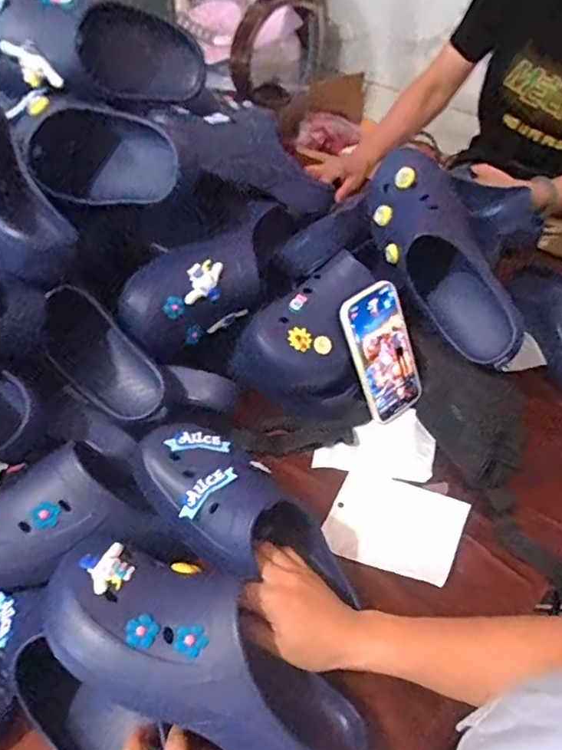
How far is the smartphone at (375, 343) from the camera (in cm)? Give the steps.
Opposite edges: (363, 290), (399, 416)
Actual span parallel to the image plane ≈ 16.5 cm
Span in the image = √((399 − 363)² + (416 − 290)²) = 131 px
Focal length ≈ 540 px
Depth = focal length × actual span / span in the image = 540 × 16.5 / 131 = 68.0 cm
